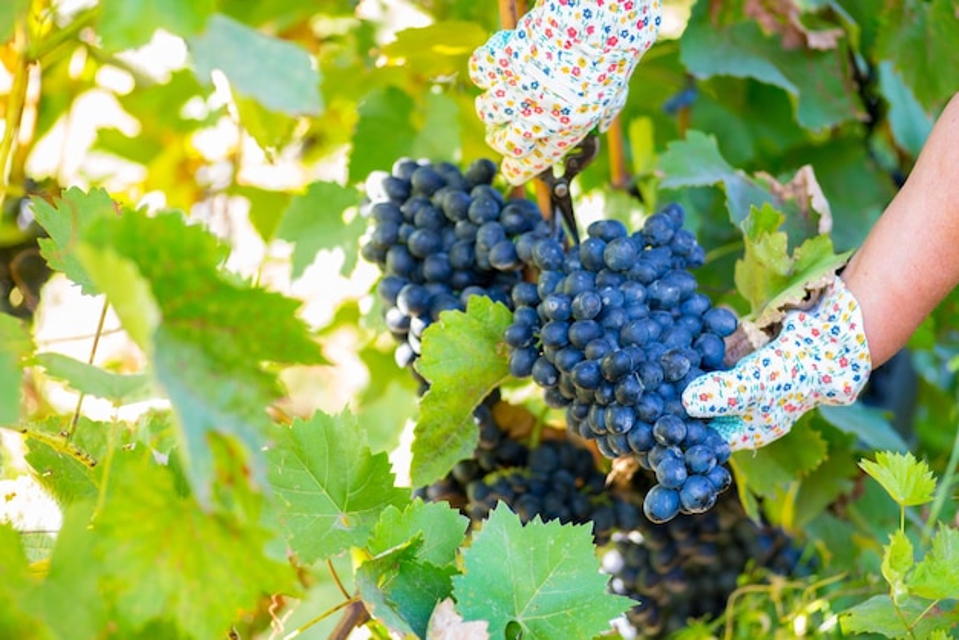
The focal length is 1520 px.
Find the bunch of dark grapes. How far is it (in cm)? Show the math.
Position in the image: (628, 349)
Edge pixels: (589, 227), (690, 512)
Span in pixels = √((690 − 589)² + (512 − 227)²) = 302 px
Actual span ≈ 19.0 cm
Distance = focal length × actual span / span in pixels = 1520 × 19.0 / 302 = 95.6 cm
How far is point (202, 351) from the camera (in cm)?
74.9
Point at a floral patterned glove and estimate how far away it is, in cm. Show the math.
Position in the image: (788, 374)
Edge pixels: (713, 424), (861, 323)
Span in pixels = √((861 − 713)² + (424 − 323)²) = 179 px
Actual span ≈ 11.6 cm
Distance = focal length × actual span / span in pixels = 1520 × 11.6 / 179 = 98.5 cm
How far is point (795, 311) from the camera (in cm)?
100.5
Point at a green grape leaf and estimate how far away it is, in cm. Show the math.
Position in the image: (198, 331)
Edge pixels: (127, 212), (262, 478)
Span in pixels = √((262 − 127)² + (478 − 212)²) = 298 px
Actual span ≈ 14.8 cm
Distance = focal length × actual span / span in pixels = 1520 × 14.8 / 298 = 75.5 cm
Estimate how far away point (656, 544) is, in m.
1.21
